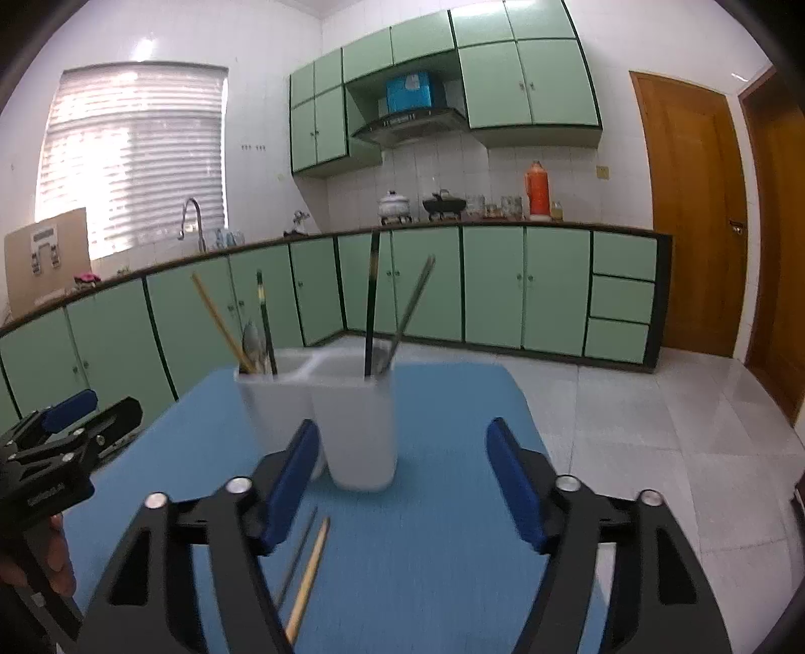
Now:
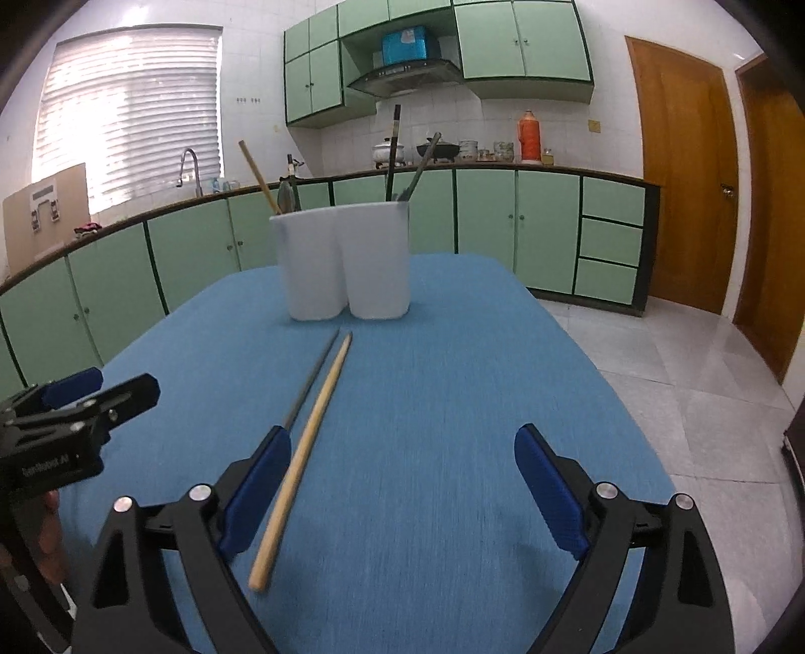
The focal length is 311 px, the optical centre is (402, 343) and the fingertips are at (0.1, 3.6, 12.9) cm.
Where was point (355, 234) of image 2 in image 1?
[332, 409]
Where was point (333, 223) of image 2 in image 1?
[306, 393]
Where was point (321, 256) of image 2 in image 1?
[294, 422]
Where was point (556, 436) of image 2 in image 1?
out of view
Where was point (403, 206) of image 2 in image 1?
[382, 383]
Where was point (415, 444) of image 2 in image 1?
out of view
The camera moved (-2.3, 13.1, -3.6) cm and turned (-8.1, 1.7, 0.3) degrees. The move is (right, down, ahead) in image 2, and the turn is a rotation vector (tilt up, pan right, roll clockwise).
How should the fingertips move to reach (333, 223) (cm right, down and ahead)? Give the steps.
Same point in image 1: (306, 393)
Lens distortion: too large to triangulate
Estimated depth ~ 29.2 cm
Right of the camera ~ -7.0 cm
Down from the camera ~ -12.1 cm
Offset = (right, down, depth) - fingertips = (-7.0, -12.1, 29.2) - (0.1, 3.6, 12.9) = (-7.1, -15.7, 16.3) cm
If I closed now, would that point be between the fingertips? no
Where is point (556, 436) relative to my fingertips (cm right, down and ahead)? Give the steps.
Same point in image 1: out of view, so can't triangulate
Estimated depth ~ 16.6 cm
Right of the camera ~ 9.4 cm
Down from the camera ~ 5.7 cm
Offset = (right, down, depth) - fingertips = (9.4, 5.7, 16.6) - (0.1, 3.6, 12.9) = (9.3, 2.1, 3.7) cm
If I closed now, would that point be between the fingertips? no
